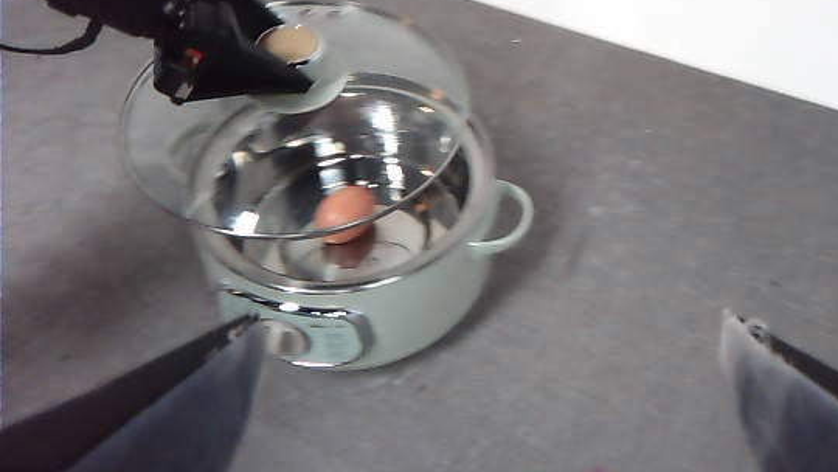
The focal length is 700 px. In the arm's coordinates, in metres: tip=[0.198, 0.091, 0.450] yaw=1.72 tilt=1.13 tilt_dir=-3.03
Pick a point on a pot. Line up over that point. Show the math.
Pot: at (396, 295)
Going straight down, the gripper lands: below the image
Gap right in the image ≈ -0.056 m
Gap up in the image ≈ 0.222 m
Image right, in the arm's axes = (cos(yaw), sin(yaw)) = (cos(1.72), sin(1.72)) = (-0.149, 0.989)
Image up, in the arm's axes = (-sin(yaw), cos(yaw)) = (-0.989, -0.149)
Move = gap right × image right + gap up × image up = -0.056 × (-0.149, 0.989) + 0.222 × (-0.989, -0.149) = (-0.211, -0.088) m
Target = tip + move = (0.198, 0.091) + (-0.211, -0.088) = (-0.013, 0.003) m
Length of the move = √((-0.211)² + (-0.088)²) = 0.229 m
Lined up to begin with (within 0.02 m)? 0.229 ≥ 0.02, so no
